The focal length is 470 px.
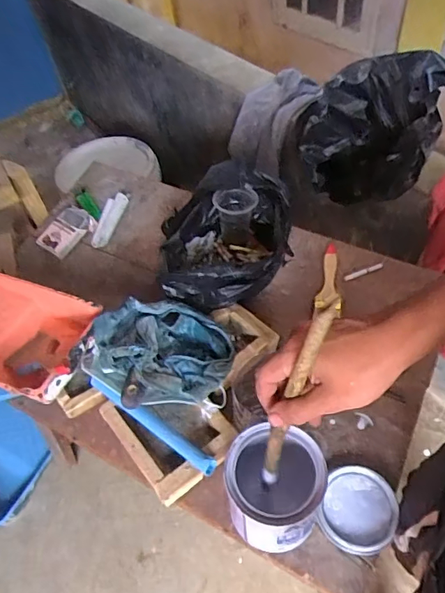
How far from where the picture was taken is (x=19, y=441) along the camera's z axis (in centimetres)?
111.7

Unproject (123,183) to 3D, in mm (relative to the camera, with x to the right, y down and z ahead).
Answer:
(-192, -217, 900)

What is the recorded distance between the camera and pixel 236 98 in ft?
3.63

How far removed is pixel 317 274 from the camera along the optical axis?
76.2 centimetres

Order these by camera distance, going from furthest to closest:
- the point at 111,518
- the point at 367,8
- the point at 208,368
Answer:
1. the point at 367,8
2. the point at 111,518
3. the point at 208,368

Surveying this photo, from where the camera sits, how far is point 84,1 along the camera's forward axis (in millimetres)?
1332

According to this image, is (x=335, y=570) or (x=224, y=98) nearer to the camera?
(x=335, y=570)

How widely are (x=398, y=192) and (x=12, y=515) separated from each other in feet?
3.50

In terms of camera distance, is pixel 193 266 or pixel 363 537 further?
pixel 193 266

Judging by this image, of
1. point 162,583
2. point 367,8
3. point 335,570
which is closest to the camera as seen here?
point 335,570

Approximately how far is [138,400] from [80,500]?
0.67m

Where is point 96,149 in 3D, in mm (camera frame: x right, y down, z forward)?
(-358, -417, 1326)

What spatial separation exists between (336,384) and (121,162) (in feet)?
3.72

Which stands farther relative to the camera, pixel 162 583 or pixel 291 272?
pixel 162 583

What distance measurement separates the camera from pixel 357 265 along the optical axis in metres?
0.75

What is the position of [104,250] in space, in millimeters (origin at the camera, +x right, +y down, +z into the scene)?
(-211, -83, 834)

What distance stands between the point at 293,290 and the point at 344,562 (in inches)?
15.18

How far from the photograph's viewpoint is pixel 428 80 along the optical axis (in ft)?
2.50

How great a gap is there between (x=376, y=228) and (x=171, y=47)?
69.6 centimetres

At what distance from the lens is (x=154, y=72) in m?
1.33

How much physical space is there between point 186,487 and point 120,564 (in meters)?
0.59

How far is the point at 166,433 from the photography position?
577 mm

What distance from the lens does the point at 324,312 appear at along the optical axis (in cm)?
30.6
